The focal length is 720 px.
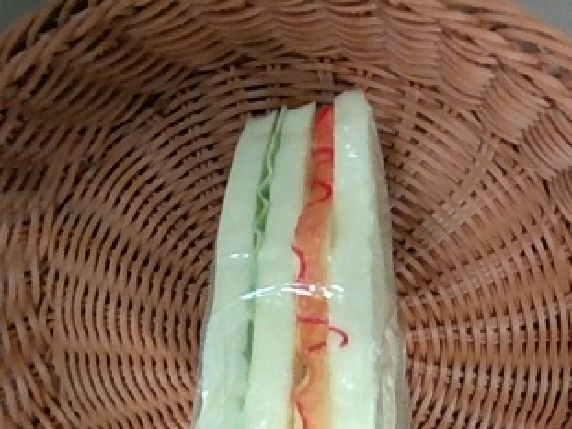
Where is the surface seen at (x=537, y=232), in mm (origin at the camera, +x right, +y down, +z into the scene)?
(93, 7, 254)

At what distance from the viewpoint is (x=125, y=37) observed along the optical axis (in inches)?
9.61

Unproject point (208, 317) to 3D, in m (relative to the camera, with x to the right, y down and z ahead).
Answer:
(-0.022, 0.030, 0.215)

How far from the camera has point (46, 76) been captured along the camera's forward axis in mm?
249

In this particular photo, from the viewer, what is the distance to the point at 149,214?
0.29m

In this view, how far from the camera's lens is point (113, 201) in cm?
28.9

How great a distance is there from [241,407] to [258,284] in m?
0.04

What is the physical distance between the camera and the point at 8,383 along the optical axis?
30.5cm

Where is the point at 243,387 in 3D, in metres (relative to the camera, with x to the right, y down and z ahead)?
(-0.011, 0.046, 0.196)

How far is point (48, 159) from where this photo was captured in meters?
0.28

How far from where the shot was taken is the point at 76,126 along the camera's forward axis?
275mm

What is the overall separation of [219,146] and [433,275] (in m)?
0.09

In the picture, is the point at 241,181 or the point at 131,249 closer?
the point at 241,181

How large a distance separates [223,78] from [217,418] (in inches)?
5.06

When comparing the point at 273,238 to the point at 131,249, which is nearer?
the point at 273,238

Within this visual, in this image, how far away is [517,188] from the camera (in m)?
0.25

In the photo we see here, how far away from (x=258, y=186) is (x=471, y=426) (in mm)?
130

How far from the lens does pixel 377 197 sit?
228 millimetres

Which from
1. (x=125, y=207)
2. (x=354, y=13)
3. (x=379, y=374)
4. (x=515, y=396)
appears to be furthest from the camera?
(x=125, y=207)

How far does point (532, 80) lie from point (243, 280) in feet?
0.34

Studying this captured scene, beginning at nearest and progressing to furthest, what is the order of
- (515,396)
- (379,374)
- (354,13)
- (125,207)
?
(379,374)
(354,13)
(515,396)
(125,207)

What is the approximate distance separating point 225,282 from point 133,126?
0.09 metres

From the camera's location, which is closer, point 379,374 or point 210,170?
point 379,374
